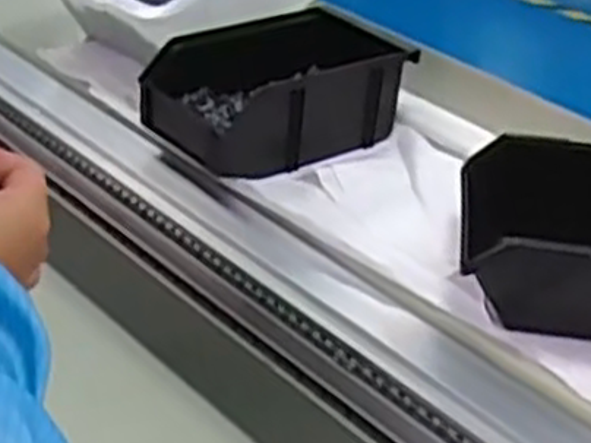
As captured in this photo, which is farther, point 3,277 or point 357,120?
point 357,120

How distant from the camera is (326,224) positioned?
64.5cm

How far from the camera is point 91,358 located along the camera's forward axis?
0.68 m

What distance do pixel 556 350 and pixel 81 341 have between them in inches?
11.80

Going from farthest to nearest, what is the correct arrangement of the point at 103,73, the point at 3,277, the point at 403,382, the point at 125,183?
the point at 103,73, the point at 125,183, the point at 403,382, the point at 3,277

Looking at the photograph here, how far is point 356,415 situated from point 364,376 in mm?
26

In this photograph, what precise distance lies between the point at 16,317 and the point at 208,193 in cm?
23.4

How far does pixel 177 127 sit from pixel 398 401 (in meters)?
0.25

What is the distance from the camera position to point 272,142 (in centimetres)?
68.0

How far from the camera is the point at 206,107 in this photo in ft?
2.39

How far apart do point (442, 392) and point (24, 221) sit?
0.725 ft

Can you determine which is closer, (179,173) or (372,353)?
(372,353)

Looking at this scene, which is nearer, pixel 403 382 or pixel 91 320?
pixel 403 382

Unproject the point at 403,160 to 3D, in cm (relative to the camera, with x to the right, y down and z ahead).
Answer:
(7.0, -4.0, 71.4)

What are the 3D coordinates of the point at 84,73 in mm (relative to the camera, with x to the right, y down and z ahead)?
(-159, -111, 815)

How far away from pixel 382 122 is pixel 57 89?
242 mm

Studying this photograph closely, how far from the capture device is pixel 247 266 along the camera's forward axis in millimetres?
615

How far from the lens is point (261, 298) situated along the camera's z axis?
1.988ft

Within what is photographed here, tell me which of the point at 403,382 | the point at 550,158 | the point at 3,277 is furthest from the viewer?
the point at 550,158

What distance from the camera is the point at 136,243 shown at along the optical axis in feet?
2.29

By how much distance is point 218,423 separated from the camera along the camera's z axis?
2.137 feet

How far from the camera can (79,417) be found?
624 millimetres

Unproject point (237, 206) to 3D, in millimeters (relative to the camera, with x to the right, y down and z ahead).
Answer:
(-35, -9, 665)
